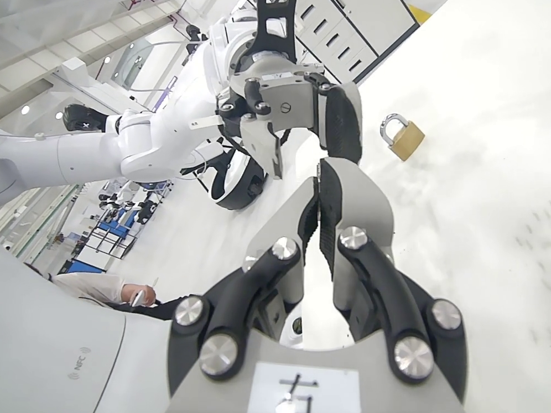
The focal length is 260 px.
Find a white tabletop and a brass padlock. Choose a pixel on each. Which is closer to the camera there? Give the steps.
White tabletop: at (531, 63), depth ≈ 27.4 cm
Brass padlock: at (405, 139), depth ≈ 34.1 cm
Depths: 27.4 < 34.1
Answer: white tabletop
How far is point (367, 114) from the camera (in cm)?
49.0
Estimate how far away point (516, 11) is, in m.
0.329
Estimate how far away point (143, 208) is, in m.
5.015
